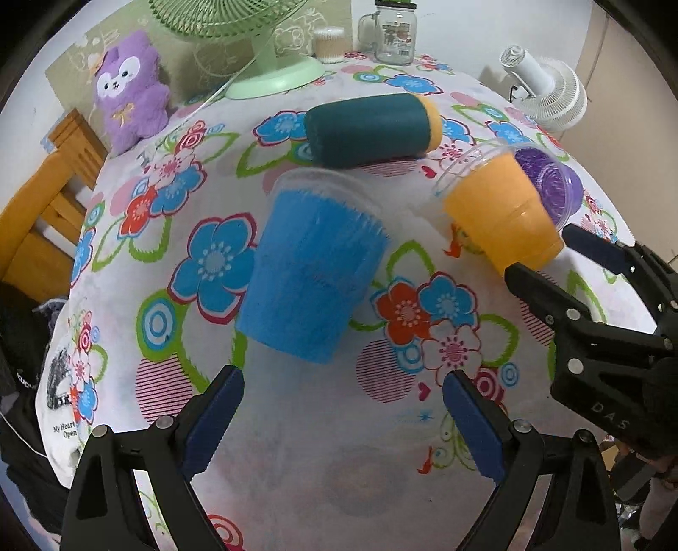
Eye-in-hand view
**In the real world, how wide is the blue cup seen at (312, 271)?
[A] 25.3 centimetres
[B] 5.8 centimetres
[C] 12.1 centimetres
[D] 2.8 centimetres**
[B] 5.8 centimetres

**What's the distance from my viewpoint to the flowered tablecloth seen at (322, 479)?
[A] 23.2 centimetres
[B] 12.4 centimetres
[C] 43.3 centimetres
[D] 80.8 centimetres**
[B] 12.4 centimetres

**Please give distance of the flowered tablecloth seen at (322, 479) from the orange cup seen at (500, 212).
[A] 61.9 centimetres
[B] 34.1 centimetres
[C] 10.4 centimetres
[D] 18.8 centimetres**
[D] 18.8 centimetres

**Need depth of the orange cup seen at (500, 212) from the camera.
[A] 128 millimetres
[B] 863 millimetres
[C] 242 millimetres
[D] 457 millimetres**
[A] 128 millimetres

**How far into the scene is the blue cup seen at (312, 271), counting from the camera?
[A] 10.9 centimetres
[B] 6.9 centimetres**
[A] 10.9 centimetres

